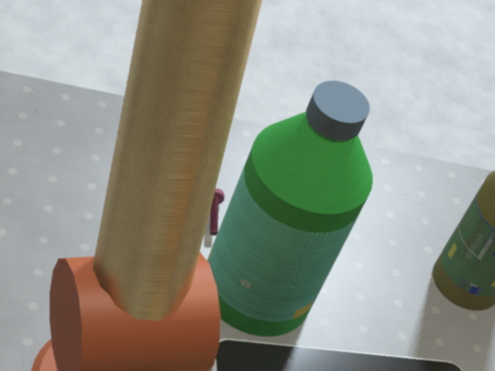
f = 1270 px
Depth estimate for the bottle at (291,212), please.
About 65.6 centimeters
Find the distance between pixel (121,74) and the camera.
About 200.2 centimeters
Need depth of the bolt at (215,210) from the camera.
About 77.5 centimeters
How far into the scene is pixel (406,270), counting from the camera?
About 79.7 centimeters
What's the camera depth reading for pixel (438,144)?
About 209.5 centimeters
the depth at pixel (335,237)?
About 67.5 centimeters
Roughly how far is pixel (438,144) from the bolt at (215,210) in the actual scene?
About 136.4 centimeters
